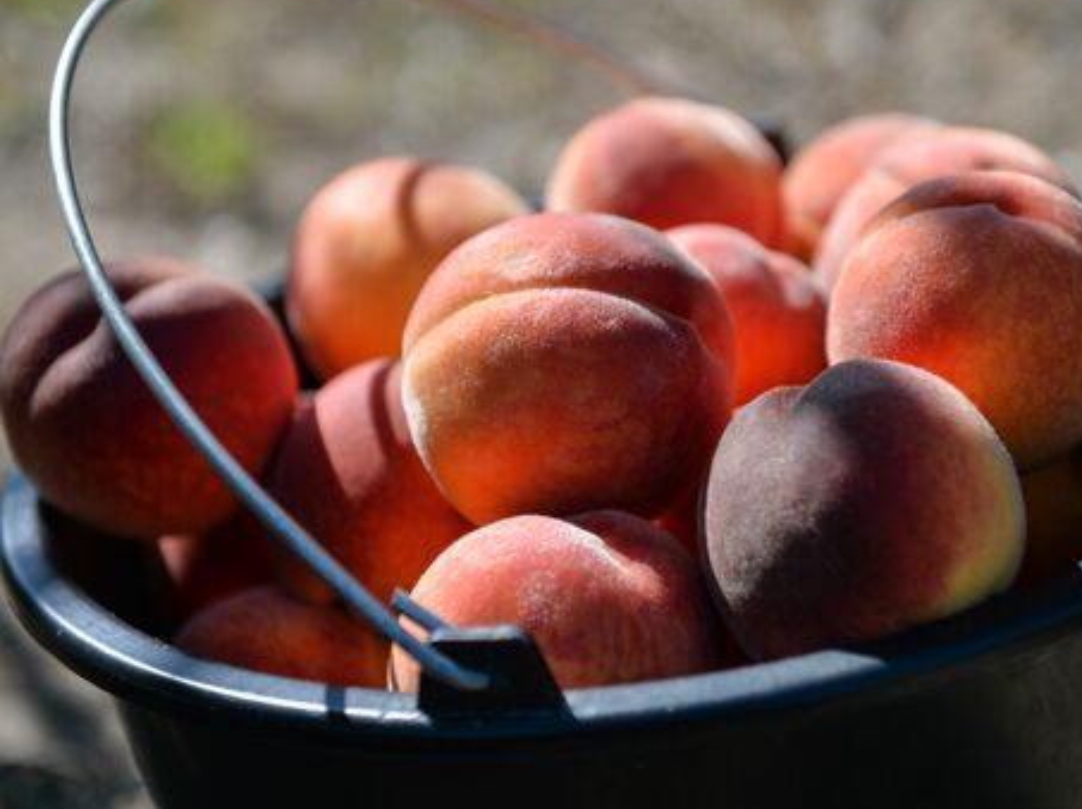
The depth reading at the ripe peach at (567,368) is 57cm.
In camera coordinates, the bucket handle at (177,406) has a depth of 53cm.
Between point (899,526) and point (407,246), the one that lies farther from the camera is point (407,246).
